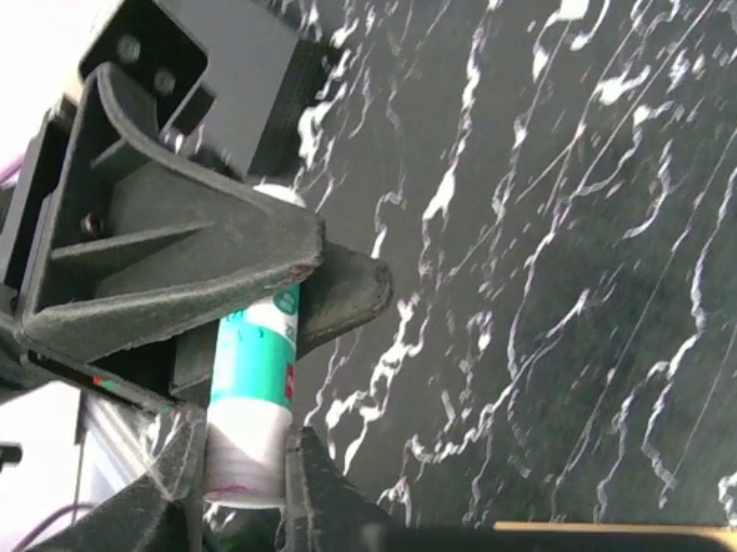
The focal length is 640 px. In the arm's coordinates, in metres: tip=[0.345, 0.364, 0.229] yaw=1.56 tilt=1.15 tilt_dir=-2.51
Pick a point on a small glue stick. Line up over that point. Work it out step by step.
Small glue stick: at (253, 355)
Spot straight below the gripper: (654, 383)
Gap right in the image: about -0.002 m
Gap up in the image: about 0.019 m
Image right, in the arm's axes = (cos(yaw), sin(yaw)) = (cos(1.56), sin(1.56)) = (0.011, 1.000)
Image up, in the arm's axes = (-sin(yaw), cos(yaw)) = (-1.000, 0.011)
Move = gap right * image right + gap up * image up = -0.002 * (0.011, 1.000) + 0.019 * (-1.000, 0.011) = (-0.019, -0.002) m
New position = tip + move = (0.345, 0.364) + (-0.019, -0.002) = (0.326, 0.362) m
Distance to move = sqrt((-0.019)^2 + (-0.002)^2) = 0.019 m
Lined up already (within 0.02 m)? 0.019 < 0.02, so yes
